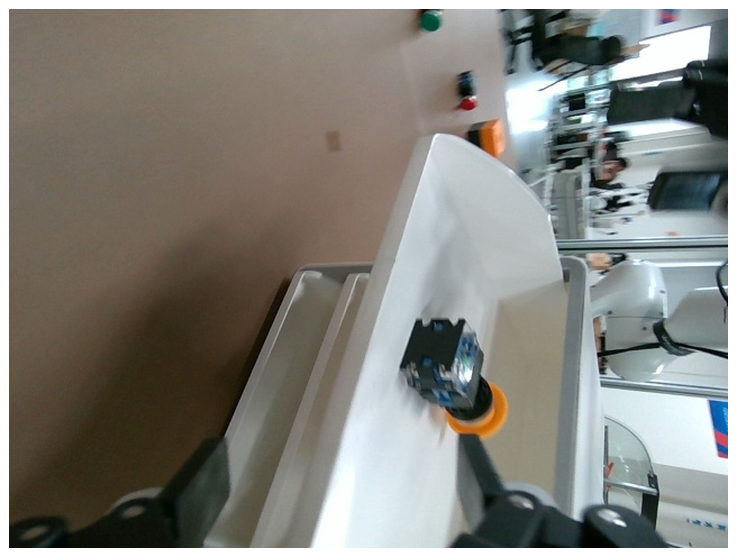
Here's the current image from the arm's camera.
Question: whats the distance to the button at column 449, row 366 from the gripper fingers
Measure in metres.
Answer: About 0.070 meters

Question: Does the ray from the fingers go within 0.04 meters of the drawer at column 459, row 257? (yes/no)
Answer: No

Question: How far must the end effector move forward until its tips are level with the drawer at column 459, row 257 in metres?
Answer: About 0.134 meters

